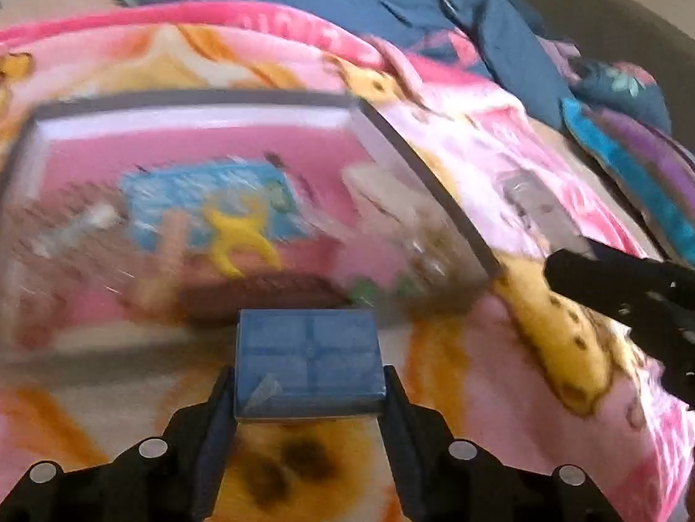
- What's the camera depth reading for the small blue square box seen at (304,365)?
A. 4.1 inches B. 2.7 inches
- A
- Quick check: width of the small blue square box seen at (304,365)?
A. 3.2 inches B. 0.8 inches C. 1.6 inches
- C
